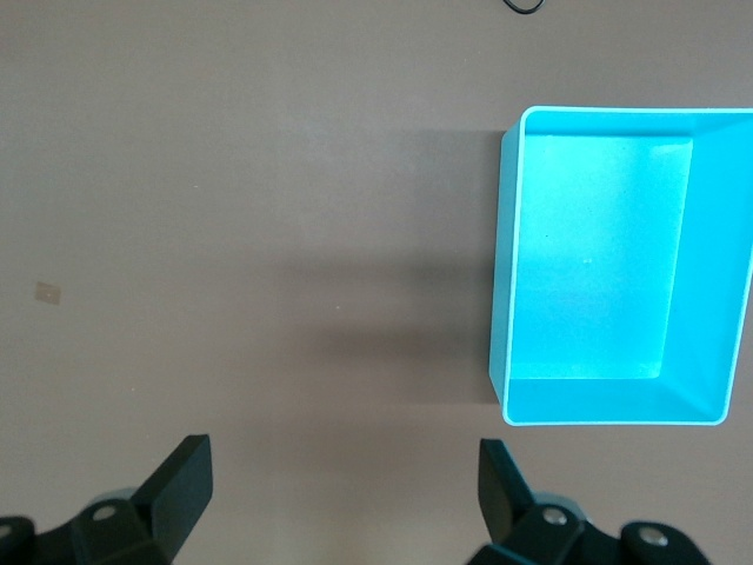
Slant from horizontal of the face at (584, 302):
0 degrees
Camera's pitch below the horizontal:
80 degrees
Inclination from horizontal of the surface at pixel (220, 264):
0 degrees
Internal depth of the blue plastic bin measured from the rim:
104 millimetres
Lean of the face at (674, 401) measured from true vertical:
3 degrees
